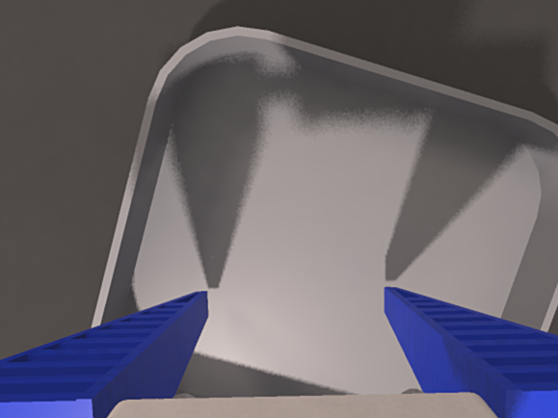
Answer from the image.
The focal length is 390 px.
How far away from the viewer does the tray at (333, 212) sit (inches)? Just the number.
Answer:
6.1
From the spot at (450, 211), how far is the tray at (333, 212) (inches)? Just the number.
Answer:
1.8
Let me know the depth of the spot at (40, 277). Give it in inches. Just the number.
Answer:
6.5
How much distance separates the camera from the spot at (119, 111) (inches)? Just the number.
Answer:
6.1
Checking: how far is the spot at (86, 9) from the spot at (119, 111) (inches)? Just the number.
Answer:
1.6
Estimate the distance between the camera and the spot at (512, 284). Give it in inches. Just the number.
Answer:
6.2
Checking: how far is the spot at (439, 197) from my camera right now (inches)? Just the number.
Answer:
6.1
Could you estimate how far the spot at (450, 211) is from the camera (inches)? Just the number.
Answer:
6.1
